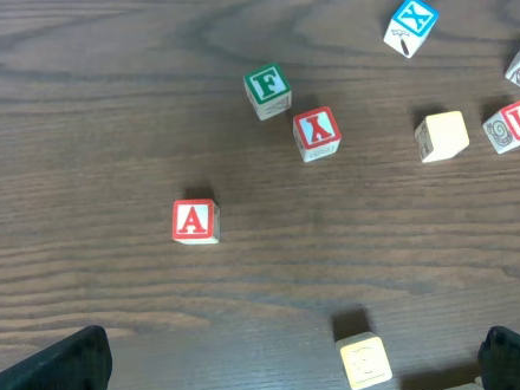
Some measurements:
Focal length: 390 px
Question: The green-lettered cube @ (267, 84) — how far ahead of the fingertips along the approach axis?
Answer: approx. 0.255 m

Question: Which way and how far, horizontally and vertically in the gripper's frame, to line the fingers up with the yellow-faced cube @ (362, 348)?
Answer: right: 0.050 m, down: 0.134 m

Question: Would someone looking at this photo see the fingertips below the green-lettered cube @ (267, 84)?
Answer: yep

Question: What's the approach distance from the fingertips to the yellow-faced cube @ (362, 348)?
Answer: approx. 0.132 m

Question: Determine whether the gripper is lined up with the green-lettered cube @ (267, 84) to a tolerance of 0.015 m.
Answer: nope

